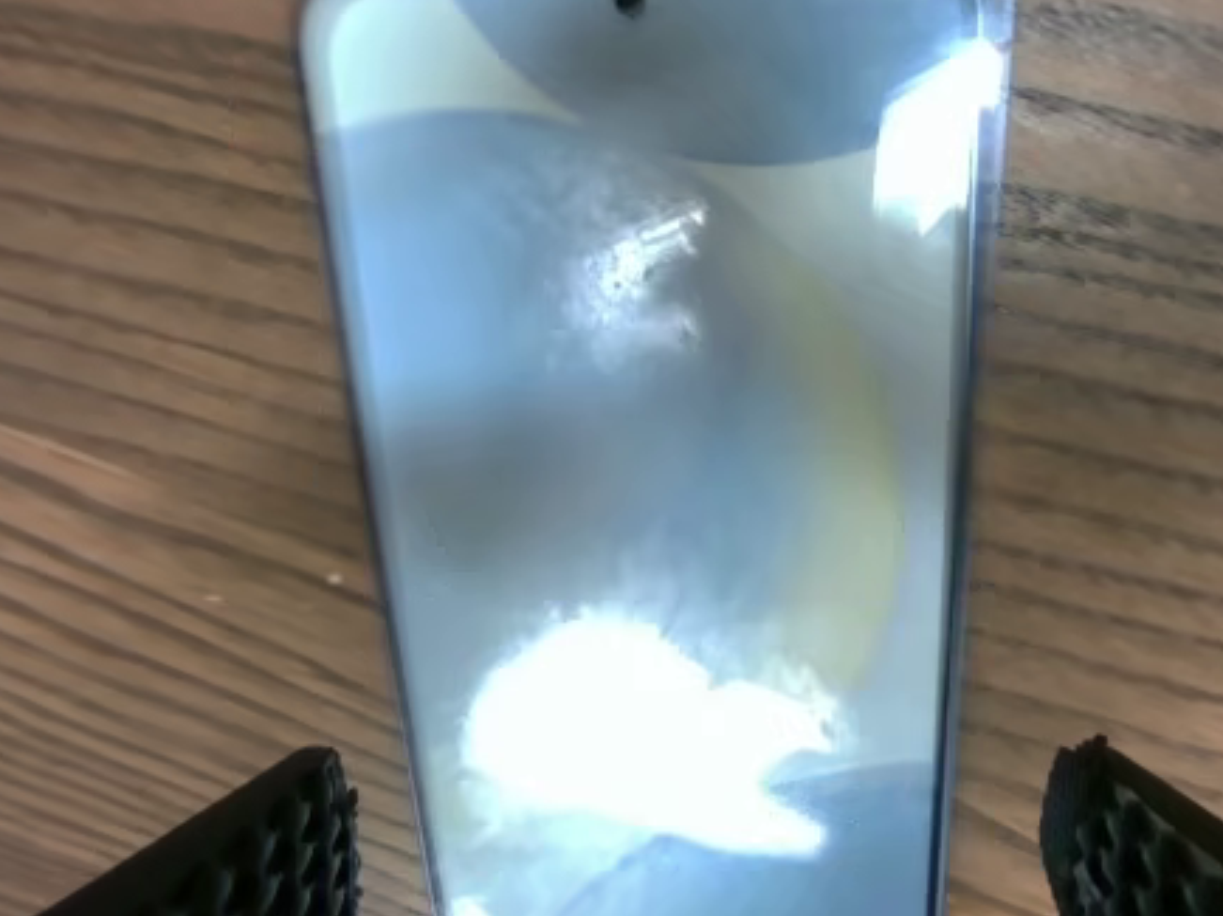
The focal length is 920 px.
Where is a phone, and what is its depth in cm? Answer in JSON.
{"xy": [657, 164], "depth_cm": 10.4}
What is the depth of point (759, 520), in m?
0.117
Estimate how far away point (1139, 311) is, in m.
0.113
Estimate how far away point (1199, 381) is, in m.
0.115
